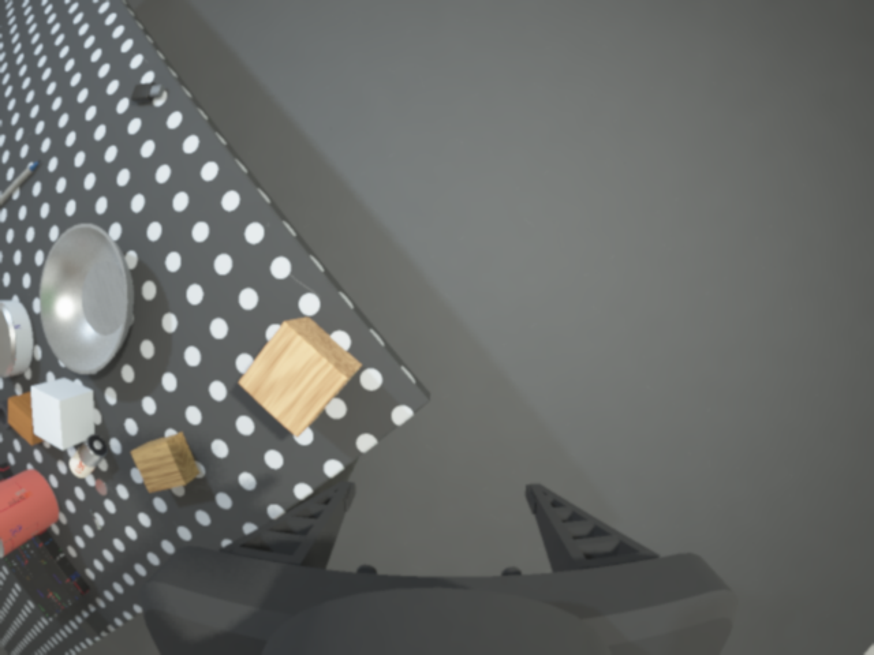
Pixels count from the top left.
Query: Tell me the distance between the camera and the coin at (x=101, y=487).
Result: Approximately 31.5 centimeters.
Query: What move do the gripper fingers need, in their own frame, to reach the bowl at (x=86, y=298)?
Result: 34.0 centimeters left / 8.1 centimeters up / 14.4 centimeters forward.
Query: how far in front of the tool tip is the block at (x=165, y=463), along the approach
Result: Approximately 12.2 centimeters.
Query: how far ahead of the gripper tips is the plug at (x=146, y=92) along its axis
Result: Approximately 13.9 centimeters.
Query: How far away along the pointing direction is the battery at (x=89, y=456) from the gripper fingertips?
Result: Approximately 12.1 centimeters.
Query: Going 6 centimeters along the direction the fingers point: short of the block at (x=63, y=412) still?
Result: Yes.
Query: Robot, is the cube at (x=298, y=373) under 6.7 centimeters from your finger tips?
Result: No.
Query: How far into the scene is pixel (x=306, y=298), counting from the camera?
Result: Approximately 30.3 centimeters.
